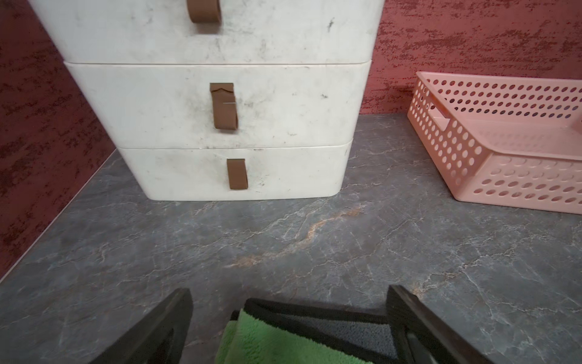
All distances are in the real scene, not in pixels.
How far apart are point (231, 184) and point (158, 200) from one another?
4.29 inches

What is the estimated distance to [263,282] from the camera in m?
0.197

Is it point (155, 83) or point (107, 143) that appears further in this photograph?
point (107, 143)

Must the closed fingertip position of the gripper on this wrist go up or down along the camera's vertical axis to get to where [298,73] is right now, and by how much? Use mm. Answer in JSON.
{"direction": "up", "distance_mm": 137}

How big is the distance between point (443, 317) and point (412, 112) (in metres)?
0.352

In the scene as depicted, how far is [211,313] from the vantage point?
17.7 cm

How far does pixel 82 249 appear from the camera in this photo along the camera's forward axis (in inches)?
8.57

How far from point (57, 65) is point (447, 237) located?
603 mm

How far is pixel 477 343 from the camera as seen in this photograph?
165mm

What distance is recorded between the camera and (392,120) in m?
0.432

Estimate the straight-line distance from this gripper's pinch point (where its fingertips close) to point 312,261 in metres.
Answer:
0.122

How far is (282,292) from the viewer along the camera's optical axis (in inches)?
7.51

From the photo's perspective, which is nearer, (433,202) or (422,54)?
(433,202)

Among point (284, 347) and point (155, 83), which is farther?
point (155, 83)

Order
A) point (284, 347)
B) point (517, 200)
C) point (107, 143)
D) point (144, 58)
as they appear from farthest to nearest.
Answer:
1. point (107, 143)
2. point (517, 200)
3. point (144, 58)
4. point (284, 347)

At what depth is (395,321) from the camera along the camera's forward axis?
8.8 cm

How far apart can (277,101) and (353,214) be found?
15.7 cm

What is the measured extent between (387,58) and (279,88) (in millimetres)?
353

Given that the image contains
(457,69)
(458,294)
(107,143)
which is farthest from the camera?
(457,69)

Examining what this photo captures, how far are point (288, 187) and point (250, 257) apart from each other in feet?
0.300

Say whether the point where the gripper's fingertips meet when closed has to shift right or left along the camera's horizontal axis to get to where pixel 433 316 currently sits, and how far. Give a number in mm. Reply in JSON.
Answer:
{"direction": "right", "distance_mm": 51}

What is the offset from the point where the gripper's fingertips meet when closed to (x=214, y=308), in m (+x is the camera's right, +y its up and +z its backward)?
(-0.067, -0.056, -0.085)

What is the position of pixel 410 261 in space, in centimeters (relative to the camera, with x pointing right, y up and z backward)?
(12.8, -8.0, -21.4)

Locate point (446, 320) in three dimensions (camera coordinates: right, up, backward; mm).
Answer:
(136, -114, -176)

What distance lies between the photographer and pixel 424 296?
189mm

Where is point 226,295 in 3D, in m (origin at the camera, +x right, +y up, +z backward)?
(-0.058, -0.099, -0.188)

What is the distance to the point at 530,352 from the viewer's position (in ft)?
0.529
